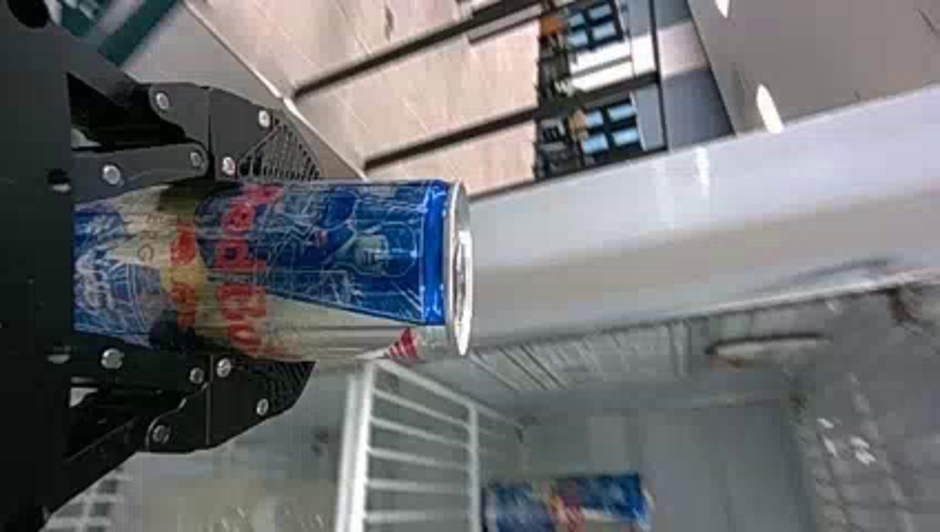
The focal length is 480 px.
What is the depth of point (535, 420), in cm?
54.7
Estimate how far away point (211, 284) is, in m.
0.128
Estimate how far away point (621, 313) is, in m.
0.261
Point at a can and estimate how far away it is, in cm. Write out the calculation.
Pixel: (304, 271)
Edges: (272, 185), (272, 357)
Apparent span = 357 − 185 = 172 px
Actual span ≈ 4.9 cm
Distance = focal length × actual span ÷ apparent span = 480 × 4.9 ÷ 172 = 13.7 cm
